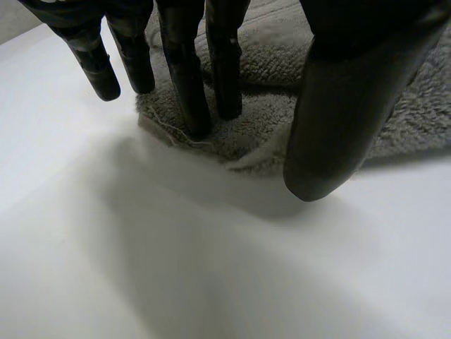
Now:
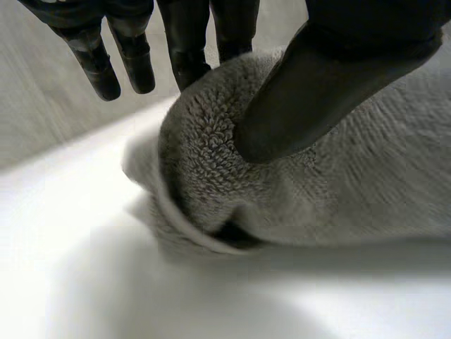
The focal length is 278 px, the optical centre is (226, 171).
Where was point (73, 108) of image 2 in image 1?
out of view
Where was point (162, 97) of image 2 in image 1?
out of view
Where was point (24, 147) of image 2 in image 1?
[10, 18]
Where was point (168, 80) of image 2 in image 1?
out of view
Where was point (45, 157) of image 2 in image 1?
[35, 30]
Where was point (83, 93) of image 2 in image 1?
out of view
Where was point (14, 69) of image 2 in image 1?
out of view
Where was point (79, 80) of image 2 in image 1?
out of view
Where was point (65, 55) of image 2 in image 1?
out of view
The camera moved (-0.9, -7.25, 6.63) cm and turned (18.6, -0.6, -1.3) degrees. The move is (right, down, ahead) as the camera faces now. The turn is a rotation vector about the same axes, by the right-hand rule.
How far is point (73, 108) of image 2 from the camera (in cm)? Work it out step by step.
Match in image 1: out of view, so can't triangulate
Depth ≈ 60.4 cm
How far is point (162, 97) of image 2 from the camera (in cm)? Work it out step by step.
Match in image 1: out of view, so can't triangulate
Depth ≈ 75.9 cm
